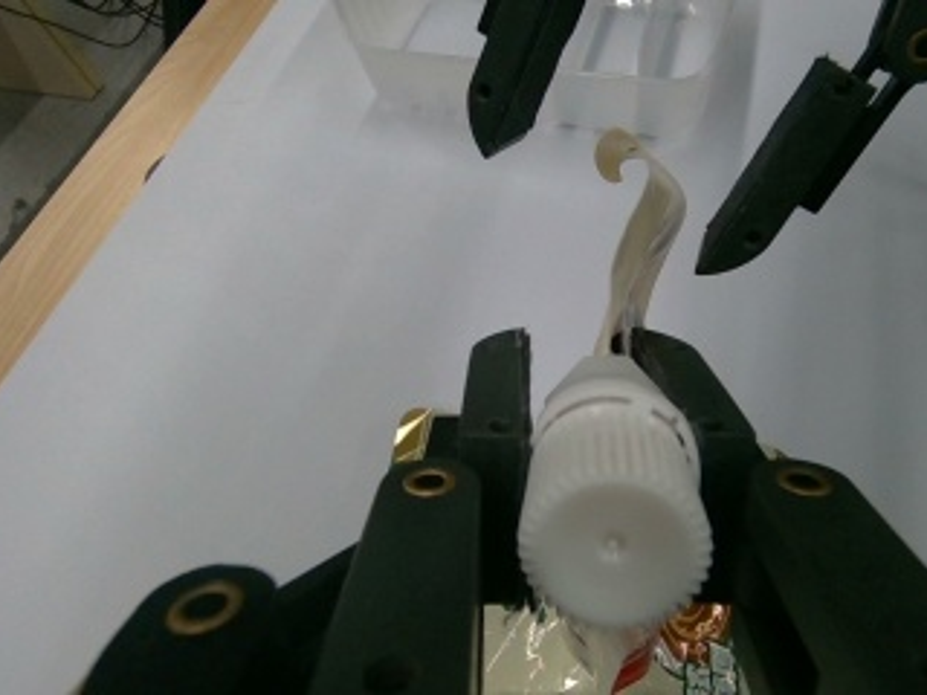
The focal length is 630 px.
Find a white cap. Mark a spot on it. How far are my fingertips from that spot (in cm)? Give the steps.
Where the fingertips would meet: at (566, 388), depth ≈ 11.4 cm
White cap: at (612, 534), depth ≈ 7.0 cm
Ahead = object depth - fingertip depth = 7.0 - 11.4 = -4.4 cm
Right of the fingertips ≈ 0.1 cm
Down from the fingertips ≈ 1.3 cm
Straight-line distance = sqrt(ahead^2 + right^2 + down^2) = sqrt((-4.4)^2 + 0.1^2 + 1.3^2) = 4.6 cm
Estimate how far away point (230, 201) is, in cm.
39.3
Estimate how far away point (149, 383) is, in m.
0.335
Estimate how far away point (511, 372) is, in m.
0.097
